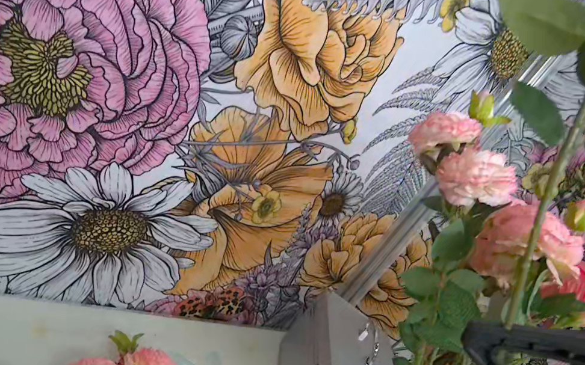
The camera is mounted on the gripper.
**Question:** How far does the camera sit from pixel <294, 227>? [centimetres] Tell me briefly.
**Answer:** Somewhere near 76.3 centimeters.

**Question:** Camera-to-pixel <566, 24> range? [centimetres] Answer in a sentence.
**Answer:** It's roughly 23.6 centimeters from the lens.

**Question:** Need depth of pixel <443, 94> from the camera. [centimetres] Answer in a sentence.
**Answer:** Pixel <443, 94> sits about 76.2 centimeters away.

